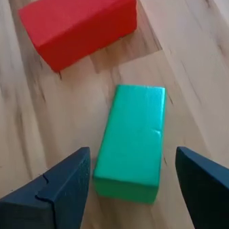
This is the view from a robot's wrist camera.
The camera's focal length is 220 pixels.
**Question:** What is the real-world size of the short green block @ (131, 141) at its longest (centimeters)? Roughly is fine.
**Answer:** 6cm

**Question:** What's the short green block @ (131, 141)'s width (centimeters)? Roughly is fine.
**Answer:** 3cm

